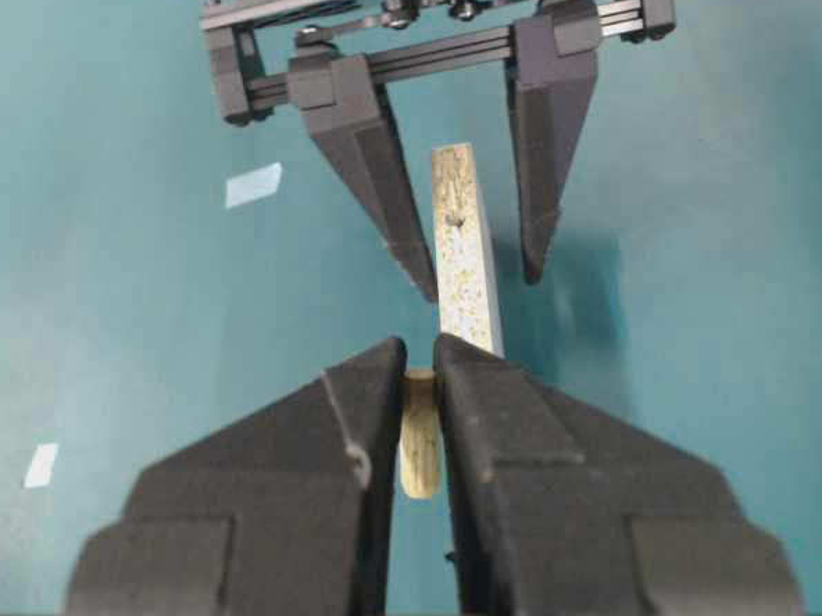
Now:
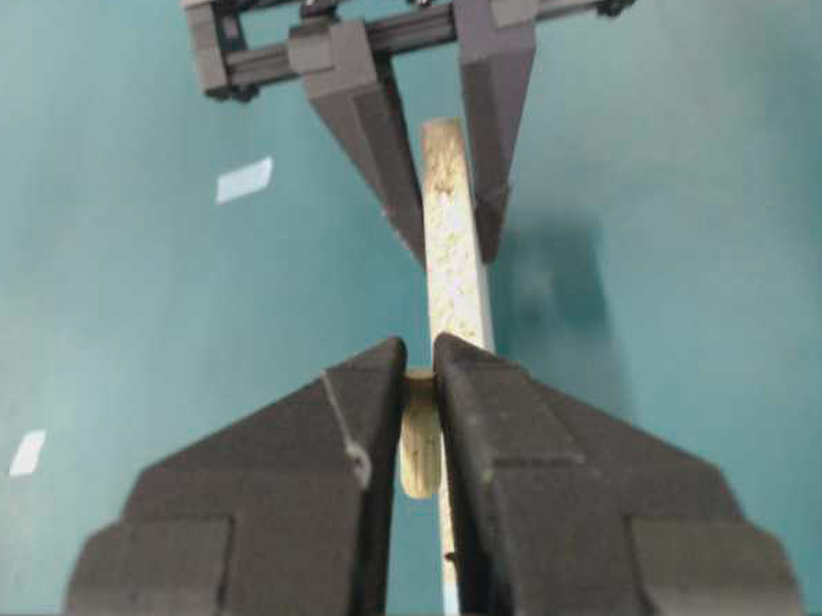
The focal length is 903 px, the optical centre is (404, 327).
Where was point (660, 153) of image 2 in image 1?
[678, 169]
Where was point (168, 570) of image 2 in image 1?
on the gripper
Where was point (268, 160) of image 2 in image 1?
[278, 164]
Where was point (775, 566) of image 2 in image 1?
on the gripper
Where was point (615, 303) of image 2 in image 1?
[632, 328]
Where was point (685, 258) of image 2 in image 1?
[702, 283]
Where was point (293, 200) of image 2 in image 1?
[306, 206]
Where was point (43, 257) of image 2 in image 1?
[52, 257]
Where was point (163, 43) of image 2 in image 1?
[169, 31]
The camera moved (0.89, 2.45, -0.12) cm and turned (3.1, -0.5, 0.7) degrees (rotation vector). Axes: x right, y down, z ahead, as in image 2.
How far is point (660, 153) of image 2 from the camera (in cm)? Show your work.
In image 1: (678, 169)
Lens distortion: small
Without the rotation = (678, 169) rotated by (-3.1, 0.5, -0.7) degrees = (683, 215)
Disparity in y = 215 - 153 = 62 px
Pixels from centre = 215 - 327 = -112 px
Depth = (focal length * move down - pixels from centre * move ahead) / disparity = (903 * 2.45 - (-112) * (-0.12)) / 62 = (2212.35 - 13.44) / 62 = 2198.91 / 62 = 35.5 cm
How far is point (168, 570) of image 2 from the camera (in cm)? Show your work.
In image 1: it moves with the camera, so can't triangulate
Depth ~ 7.9 cm
